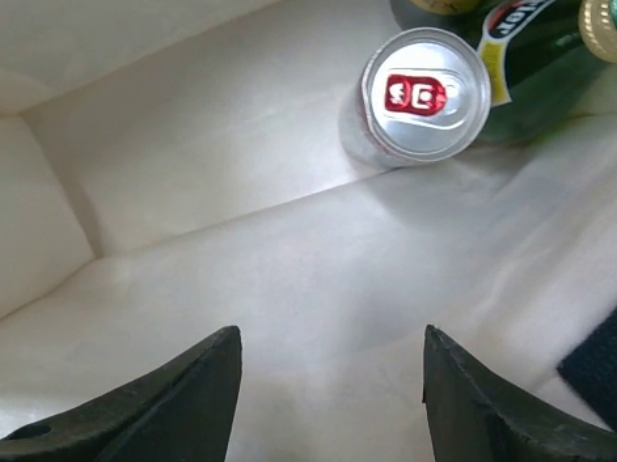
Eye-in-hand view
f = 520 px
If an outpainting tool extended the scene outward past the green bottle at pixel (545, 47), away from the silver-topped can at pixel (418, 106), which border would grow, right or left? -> right
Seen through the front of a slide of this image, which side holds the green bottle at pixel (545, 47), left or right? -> right
